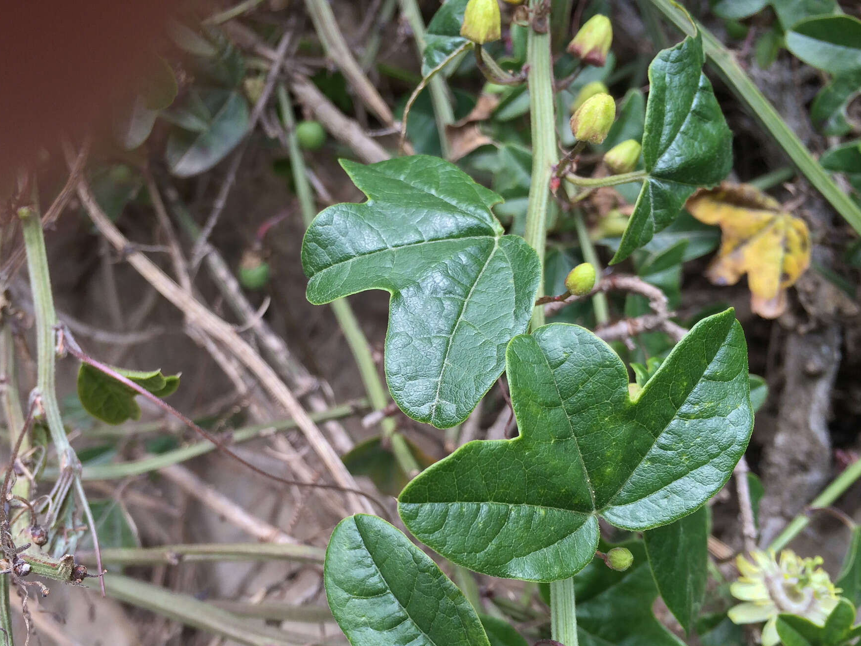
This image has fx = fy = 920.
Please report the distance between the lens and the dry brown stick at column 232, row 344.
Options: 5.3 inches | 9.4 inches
9.4 inches
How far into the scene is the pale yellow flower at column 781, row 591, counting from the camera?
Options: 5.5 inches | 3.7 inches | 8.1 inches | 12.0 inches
8.1 inches
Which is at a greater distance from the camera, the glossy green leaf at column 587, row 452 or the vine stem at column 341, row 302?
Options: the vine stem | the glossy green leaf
the vine stem
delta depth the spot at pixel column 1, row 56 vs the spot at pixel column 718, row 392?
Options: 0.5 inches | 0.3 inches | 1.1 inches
1.1 inches
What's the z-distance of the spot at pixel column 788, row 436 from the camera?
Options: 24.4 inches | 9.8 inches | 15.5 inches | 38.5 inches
9.8 inches
